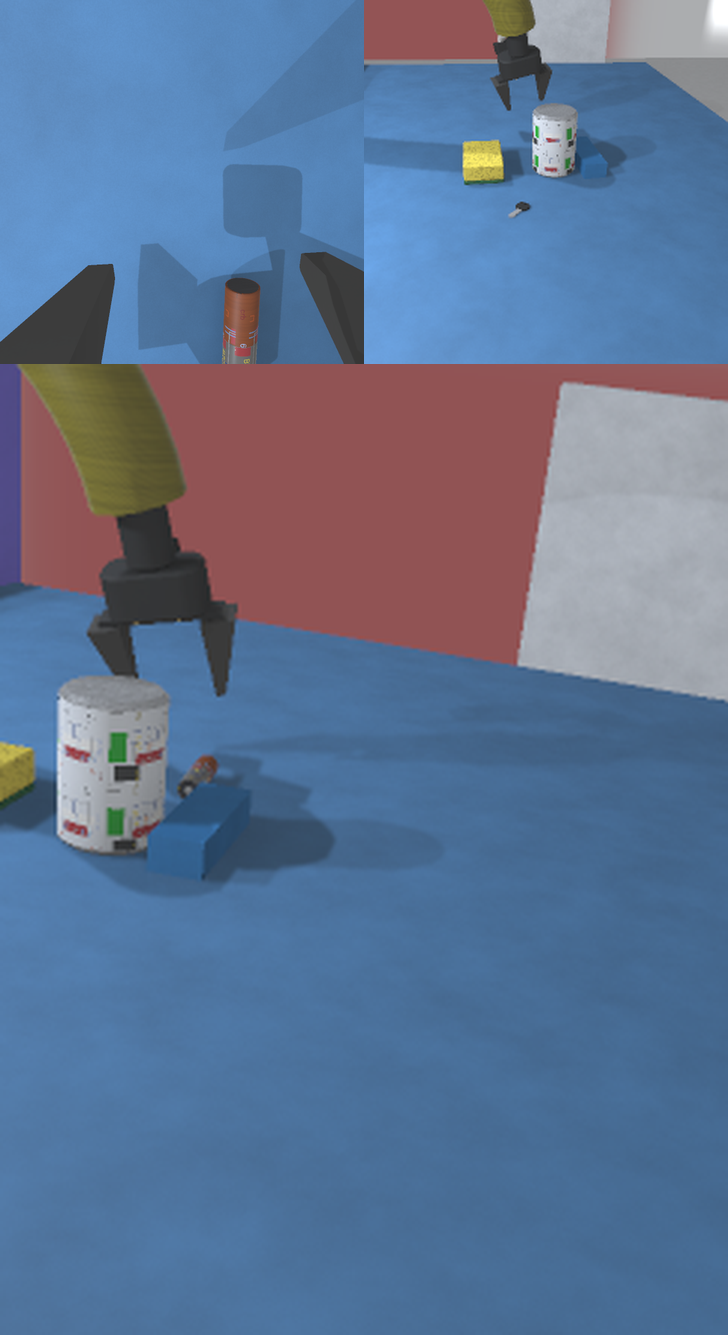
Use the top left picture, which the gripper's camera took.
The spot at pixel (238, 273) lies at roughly 6.7 in from the camera.
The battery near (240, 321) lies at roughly 6.1 in from the camera.
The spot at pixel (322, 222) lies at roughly 7.0 in from the camera.
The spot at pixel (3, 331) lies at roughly 5.7 in from the camera.
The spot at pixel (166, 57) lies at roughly 5.7 in from the camera.
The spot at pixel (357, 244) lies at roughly 7.3 in from the camera.
